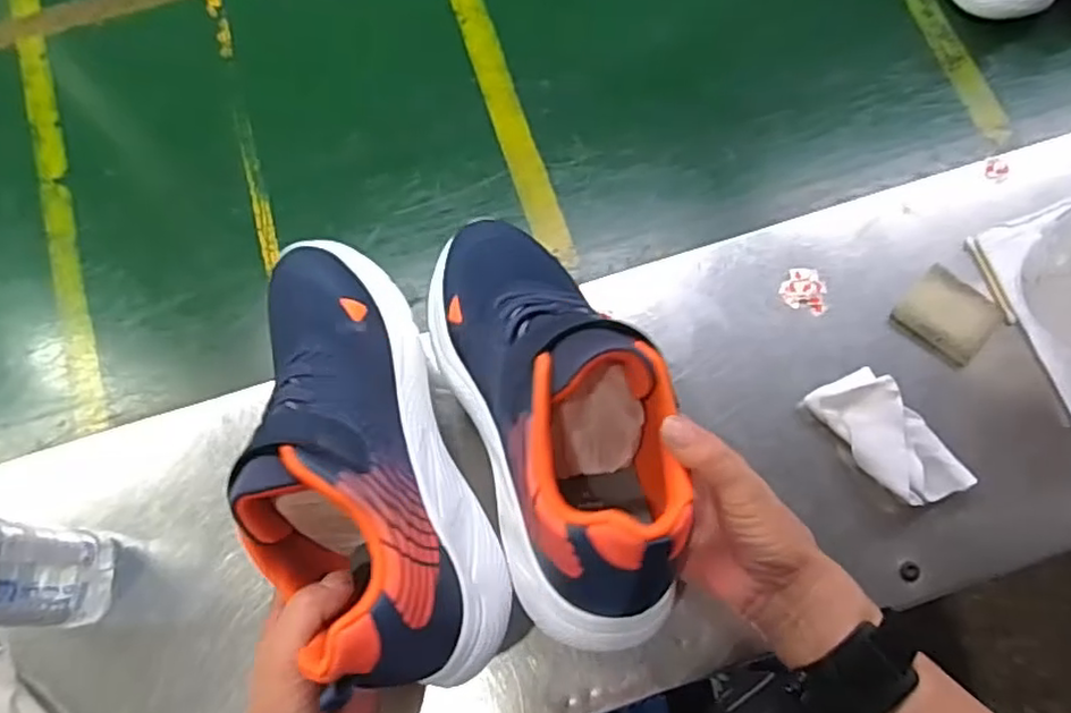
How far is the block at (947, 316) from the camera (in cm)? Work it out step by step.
Edges: (910, 287), (987, 342)
Actual span across the view ≈ 6.4 cm
Span in pixels = √((987 − 910)² + (342 − 287)²) = 95 px
Focal length ≈ 720 px
Distance from the camera = focal length × actual span ÷ span in pixels = 720 × 6.4 ÷ 95 = 48.5 cm
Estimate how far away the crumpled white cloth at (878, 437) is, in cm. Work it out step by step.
Edges: (836, 379), (948, 498)
Actual span across the view ≈ 10.4 cm
Span in pixels = √((948 − 836)² + (498 − 379)²) = 163 px
Distance from the camera = focal length × actual span ÷ span in pixels = 720 × 10.4 ÷ 163 = 45.9 cm
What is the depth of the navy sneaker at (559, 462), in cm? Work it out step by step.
Edges: (489, 220), (637, 645)
Actual span across the view ≈ 24.1 cm
Span in pixels = √((637 − 489)² + (645 − 220)²) = 450 px
Distance from the camera = focal length × actual span ÷ span in pixels = 720 × 24.1 ÷ 450 = 38.6 cm
